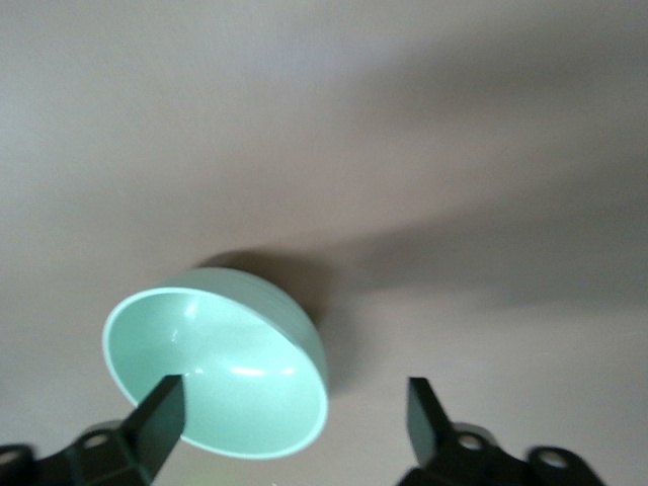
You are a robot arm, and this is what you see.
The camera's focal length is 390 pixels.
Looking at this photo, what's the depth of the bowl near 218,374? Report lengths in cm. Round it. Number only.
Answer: 27
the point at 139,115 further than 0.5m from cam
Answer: no
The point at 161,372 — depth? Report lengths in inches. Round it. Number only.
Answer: 10
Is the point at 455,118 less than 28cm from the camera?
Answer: yes
